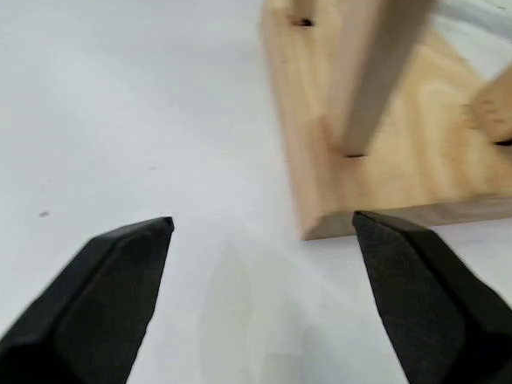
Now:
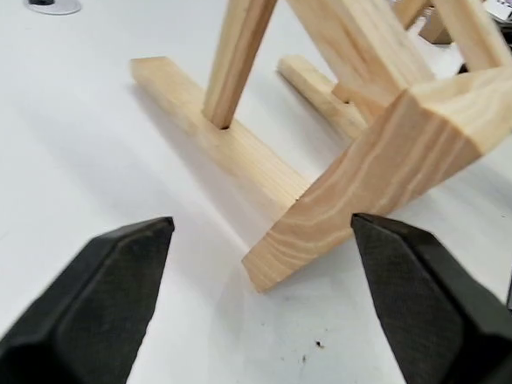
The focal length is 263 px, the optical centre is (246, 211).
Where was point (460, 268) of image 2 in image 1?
on the gripper
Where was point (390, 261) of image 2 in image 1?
on the gripper
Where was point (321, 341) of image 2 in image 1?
hidden
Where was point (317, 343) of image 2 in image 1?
hidden
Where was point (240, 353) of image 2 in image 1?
[358, 285]
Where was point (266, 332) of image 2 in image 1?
hidden
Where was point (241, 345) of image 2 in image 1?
[357, 277]
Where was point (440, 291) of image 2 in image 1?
on the gripper
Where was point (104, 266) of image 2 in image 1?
on the gripper
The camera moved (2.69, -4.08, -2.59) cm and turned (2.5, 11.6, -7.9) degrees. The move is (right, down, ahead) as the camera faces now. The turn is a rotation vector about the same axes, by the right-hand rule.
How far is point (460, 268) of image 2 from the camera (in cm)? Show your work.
In image 1: it moves with the camera, so can't triangulate
Depth by eye ≈ 5.9 cm
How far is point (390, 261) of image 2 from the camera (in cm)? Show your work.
In image 1: it moves with the camera, so can't triangulate
Depth by eye ≈ 7.3 cm
